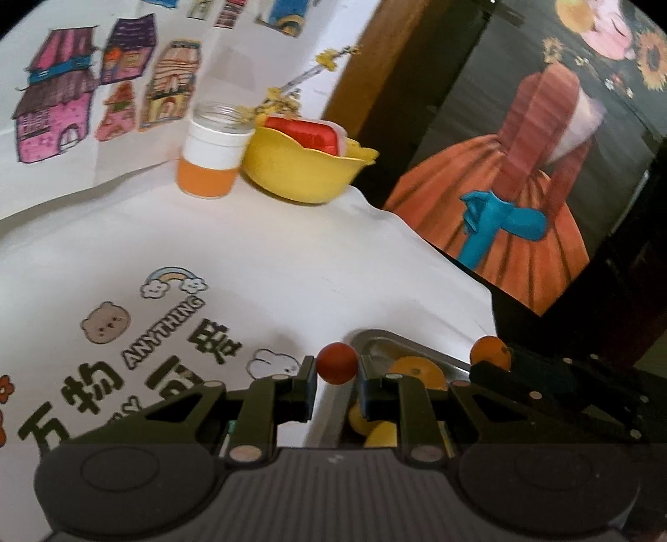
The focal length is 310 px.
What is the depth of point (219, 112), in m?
0.31
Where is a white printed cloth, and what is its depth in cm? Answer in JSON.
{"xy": [292, 271], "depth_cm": 31.7}
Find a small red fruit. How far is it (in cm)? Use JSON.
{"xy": [337, 361], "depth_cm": 15.5}
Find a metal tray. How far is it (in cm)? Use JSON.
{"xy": [387, 336], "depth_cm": 28.0}
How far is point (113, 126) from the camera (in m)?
0.20
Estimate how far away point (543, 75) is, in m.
0.48
